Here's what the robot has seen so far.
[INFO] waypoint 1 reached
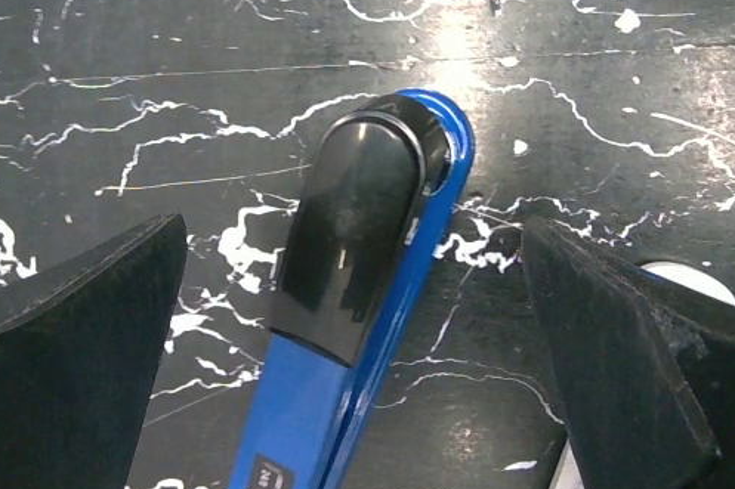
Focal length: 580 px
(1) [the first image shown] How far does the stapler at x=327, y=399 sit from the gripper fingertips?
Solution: 0.044 m
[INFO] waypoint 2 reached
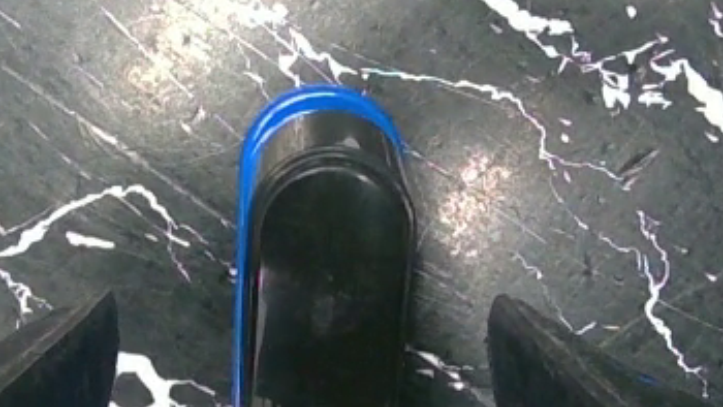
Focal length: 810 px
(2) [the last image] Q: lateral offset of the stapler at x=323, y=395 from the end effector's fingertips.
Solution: 0.004 m right
